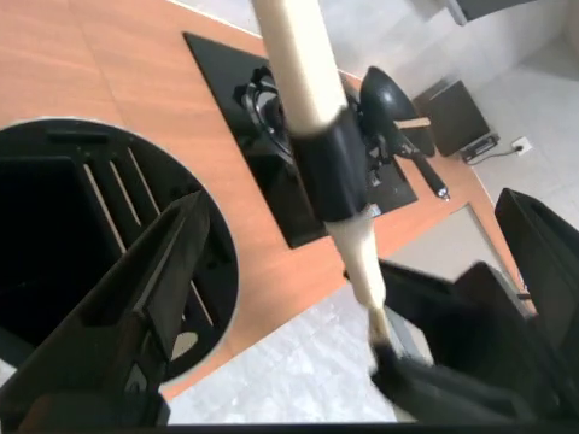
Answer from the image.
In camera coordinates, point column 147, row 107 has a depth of 57.0 centimetres.
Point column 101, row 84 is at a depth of 52.6 centimetres.
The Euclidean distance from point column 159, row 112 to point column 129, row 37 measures 13.3 centimetres.
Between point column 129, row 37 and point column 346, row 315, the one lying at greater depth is point column 346, row 315.
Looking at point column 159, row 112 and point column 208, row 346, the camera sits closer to point column 208, row 346.
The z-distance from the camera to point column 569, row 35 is 166.9 centimetres.
